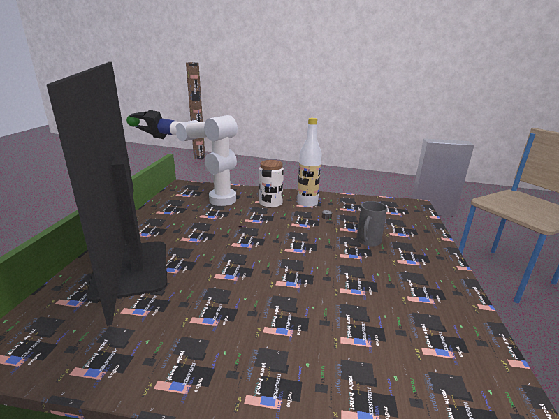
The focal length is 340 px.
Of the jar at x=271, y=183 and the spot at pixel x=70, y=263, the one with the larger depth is the jar at x=271, y=183.
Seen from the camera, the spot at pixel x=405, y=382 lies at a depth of 58 centimetres.
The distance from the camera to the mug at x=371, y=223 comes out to 95 centimetres.
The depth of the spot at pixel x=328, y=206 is 123 centimetres.
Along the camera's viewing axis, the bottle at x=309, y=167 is 116 centimetres out.
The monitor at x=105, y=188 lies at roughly 63 centimetres from the camera.
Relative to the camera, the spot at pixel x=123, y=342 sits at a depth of 65 centimetres.
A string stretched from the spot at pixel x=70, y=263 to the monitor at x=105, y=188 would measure 37 centimetres.
